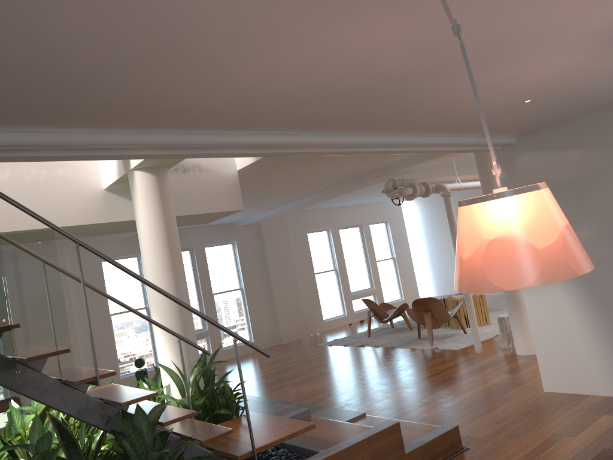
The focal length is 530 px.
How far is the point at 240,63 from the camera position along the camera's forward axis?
205 cm

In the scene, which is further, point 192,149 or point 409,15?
point 192,149

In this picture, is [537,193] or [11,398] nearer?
[537,193]

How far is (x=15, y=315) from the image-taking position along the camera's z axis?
4447 millimetres

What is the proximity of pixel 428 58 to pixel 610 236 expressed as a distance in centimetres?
283

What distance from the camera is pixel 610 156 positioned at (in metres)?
4.24

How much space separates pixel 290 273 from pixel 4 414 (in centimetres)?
959

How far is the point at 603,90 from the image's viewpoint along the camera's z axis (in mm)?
3686

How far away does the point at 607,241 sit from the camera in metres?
4.33

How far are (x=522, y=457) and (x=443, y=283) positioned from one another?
10.9 m

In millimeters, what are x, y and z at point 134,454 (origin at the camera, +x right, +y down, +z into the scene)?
(-901, 1176, 2778)

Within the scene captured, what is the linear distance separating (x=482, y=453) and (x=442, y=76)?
265 centimetres

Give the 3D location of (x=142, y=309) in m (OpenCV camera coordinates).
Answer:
(-3.03, 1.46, 9.80)

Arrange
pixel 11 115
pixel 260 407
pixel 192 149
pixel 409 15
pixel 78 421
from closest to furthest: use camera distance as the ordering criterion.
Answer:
1. pixel 409 15
2. pixel 11 115
3. pixel 192 149
4. pixel 78 421
5. pixel 260 407

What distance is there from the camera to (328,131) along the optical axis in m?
3.38

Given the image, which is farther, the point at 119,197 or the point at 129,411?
the point at 119,197

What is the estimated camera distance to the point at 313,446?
364 centimetres

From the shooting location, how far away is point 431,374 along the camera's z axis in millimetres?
6298

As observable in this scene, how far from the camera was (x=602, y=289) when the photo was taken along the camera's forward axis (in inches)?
173

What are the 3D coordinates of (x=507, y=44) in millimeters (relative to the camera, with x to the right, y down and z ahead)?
(907, -839, 2397)

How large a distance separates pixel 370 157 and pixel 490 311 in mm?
5371

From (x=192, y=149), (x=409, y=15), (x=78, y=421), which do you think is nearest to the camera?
(x=409, y=15)

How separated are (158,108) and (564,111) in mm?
3216
